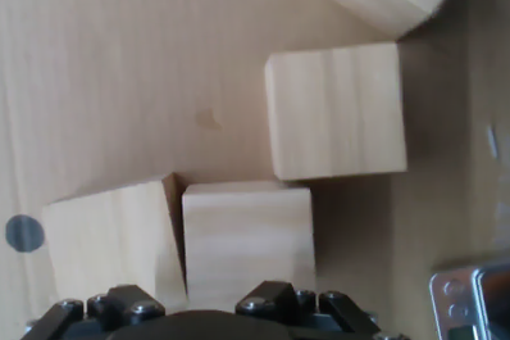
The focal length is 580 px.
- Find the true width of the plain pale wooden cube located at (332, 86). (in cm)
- Approximately 6.0 centimetres
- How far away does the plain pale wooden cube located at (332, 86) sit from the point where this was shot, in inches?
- Approximately 10.7 inches
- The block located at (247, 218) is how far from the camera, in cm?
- Approximately 27.3 centimetres
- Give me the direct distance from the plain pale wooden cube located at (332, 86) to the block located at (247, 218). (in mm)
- Approximately 74 millimetres
